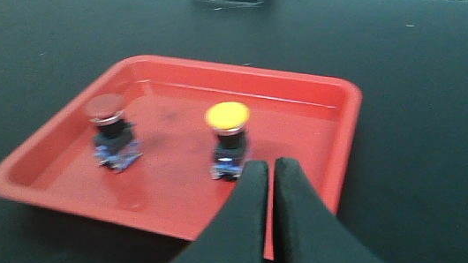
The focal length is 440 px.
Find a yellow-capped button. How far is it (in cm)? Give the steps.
Pixel: (229, 115)
Endpoints: (205, 116), (249, 116)
Span in the image = 249 - 205 = 44 px
Physical span: about 4.2 cm
Distance = focal length * physical span / span in the image = 440 * 4.2 / 44 = 42.0 cm
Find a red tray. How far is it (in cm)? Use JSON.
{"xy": [303, 118], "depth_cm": 52.8}
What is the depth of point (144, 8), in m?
0.836
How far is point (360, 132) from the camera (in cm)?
50.3
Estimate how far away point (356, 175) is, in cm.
44.9
